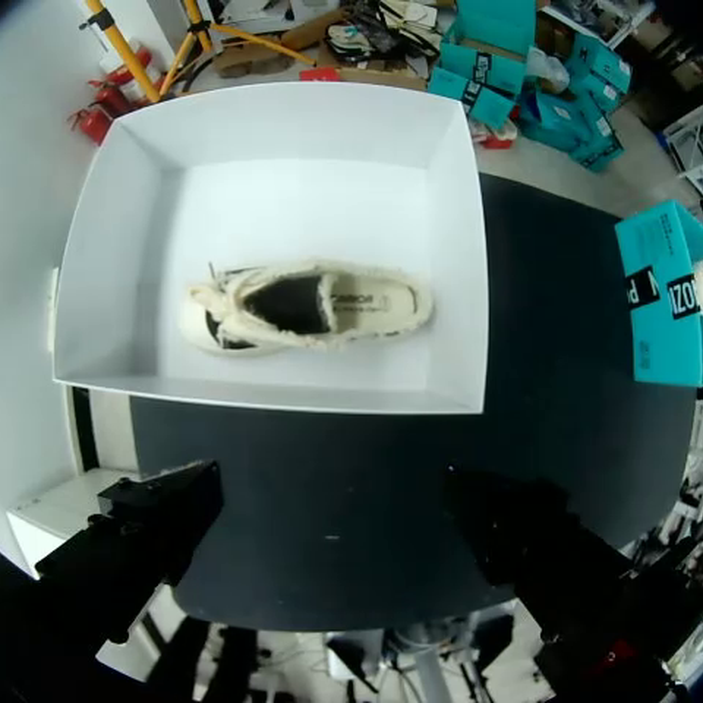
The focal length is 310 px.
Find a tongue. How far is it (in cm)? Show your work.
Pixel: (295, 306)
Opposite edges: (245, 304), (330, 304)
Apparent size = 330 − 245 = 85 px
Actual size ≈ 7.6 cm
Depth = focal length × actual size / apparent size = 310 × 7.6 / 85 = 27.7 cm
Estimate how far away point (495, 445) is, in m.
0.348
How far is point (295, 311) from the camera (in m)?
0.280
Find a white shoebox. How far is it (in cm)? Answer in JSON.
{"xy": [281, 172], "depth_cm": 33.8}
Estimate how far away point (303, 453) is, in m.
0.345
